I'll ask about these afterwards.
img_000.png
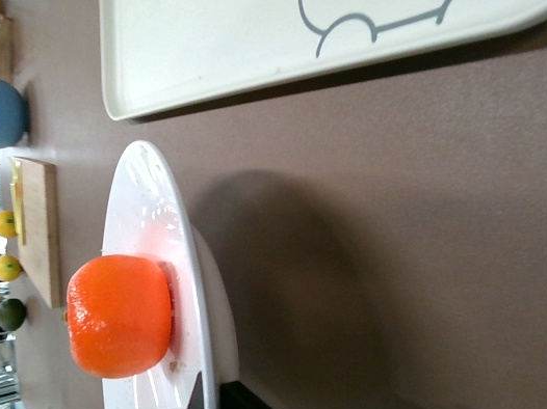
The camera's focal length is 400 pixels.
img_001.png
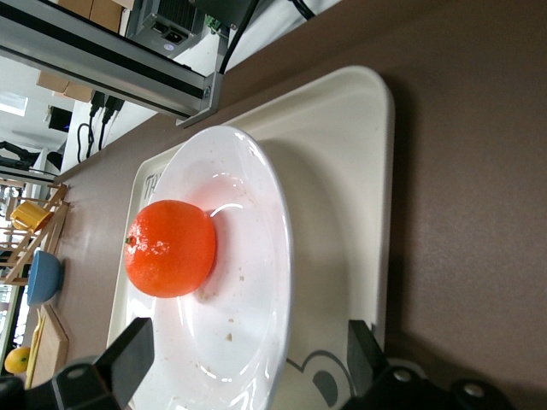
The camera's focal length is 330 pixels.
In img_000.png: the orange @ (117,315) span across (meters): 0.055
